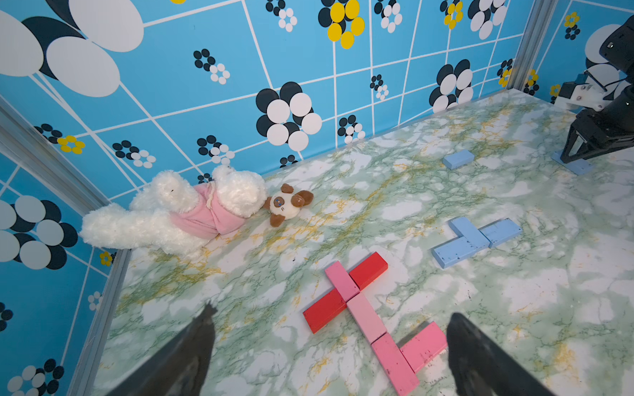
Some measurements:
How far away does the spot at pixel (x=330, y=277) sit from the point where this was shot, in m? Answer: 0.400 m
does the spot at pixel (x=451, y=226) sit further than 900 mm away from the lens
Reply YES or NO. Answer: NO
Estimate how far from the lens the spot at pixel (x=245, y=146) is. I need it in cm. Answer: 60.9 cm
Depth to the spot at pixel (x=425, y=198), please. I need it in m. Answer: 0.490 m
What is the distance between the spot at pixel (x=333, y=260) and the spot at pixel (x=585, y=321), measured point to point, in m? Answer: 0.350 m
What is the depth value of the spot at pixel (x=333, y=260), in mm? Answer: 433 mm
